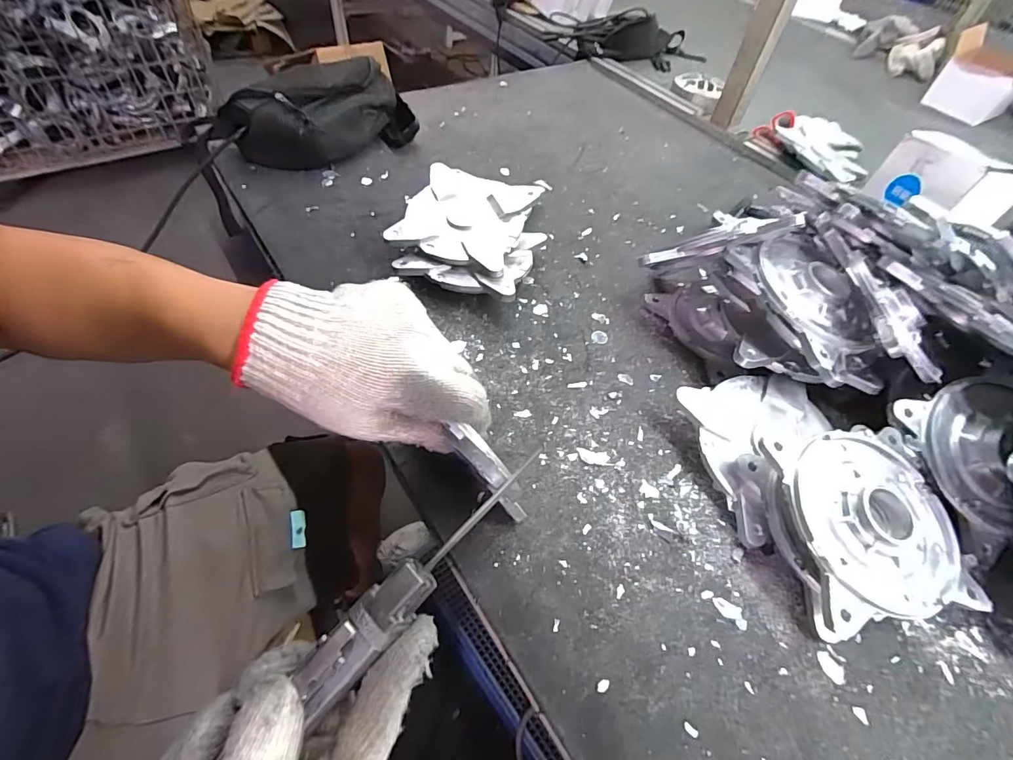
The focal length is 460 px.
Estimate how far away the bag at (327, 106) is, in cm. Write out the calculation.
Endpoints: (212, 135), (393, 85)
True span ≈ 28.2 cm
Apparent span = √((393 − 212)² + (135 − 85)²) = 188 px
Depth = focal length × true span / apparent span = 460 × 28.2 / 188 = 69.0 cm
